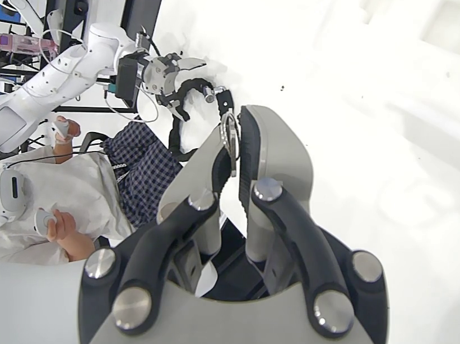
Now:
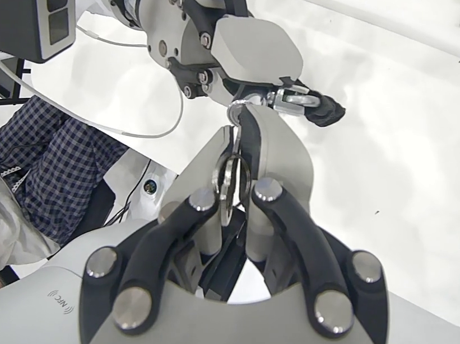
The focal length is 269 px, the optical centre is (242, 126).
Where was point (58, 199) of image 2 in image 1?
[143, 197]
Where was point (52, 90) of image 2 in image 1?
[149, 114]
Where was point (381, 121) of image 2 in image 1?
[402, 212]
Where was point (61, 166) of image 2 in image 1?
[149, 173]
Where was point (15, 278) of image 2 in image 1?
[108, 248]
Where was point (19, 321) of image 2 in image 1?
[70, 292]
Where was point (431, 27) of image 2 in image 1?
out of view
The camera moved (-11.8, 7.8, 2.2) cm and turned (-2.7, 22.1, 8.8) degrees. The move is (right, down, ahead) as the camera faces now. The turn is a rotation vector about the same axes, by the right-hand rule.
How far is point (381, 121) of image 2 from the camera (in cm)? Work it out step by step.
In image 1: (402, 212)
Lens distortion: too large to triangulate
Depth by eye ≈ 37.1 cm
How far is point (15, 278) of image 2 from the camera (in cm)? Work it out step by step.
In image 1: (108, 248)
Lens distortion: too large to triangulate
Depth by eye ≈ 83.8 cm
